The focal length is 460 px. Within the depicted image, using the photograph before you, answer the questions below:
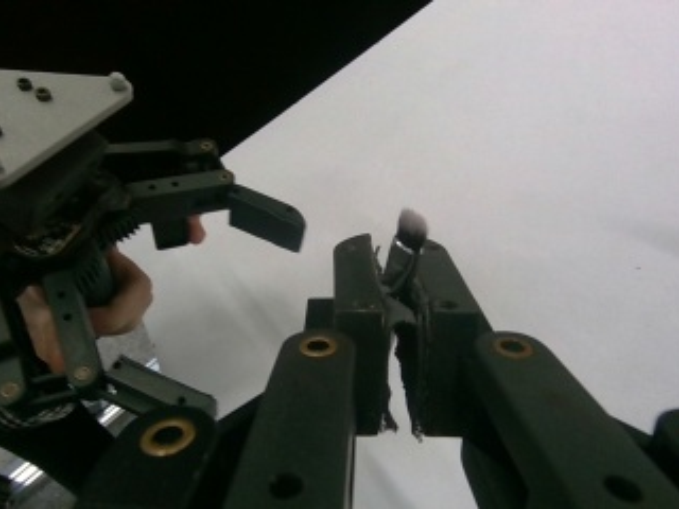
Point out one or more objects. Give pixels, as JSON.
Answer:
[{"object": "small brush", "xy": [410, 225]}]

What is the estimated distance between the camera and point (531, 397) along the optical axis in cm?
6.0

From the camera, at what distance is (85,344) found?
0.548 feet

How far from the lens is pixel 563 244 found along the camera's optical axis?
25.6 cm

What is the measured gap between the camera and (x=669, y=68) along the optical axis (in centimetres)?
31.3

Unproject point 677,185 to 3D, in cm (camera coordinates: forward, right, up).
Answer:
(25.0, 18.6, 3.8)

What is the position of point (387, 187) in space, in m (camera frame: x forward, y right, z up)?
(0.356, 0.037, 0.052)

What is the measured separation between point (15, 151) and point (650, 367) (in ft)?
0.869

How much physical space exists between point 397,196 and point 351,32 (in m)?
0.852

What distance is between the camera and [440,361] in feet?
0.260

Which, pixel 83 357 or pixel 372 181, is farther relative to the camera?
pixel 372 181

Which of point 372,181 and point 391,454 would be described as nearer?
point 391,454

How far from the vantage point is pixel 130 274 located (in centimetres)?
24.2

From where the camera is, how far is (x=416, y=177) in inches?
13.80

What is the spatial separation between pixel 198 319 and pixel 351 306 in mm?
290

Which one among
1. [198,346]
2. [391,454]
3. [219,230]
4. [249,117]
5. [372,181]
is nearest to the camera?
[391,454]

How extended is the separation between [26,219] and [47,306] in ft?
0.116

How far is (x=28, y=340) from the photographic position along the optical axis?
17.1 cm
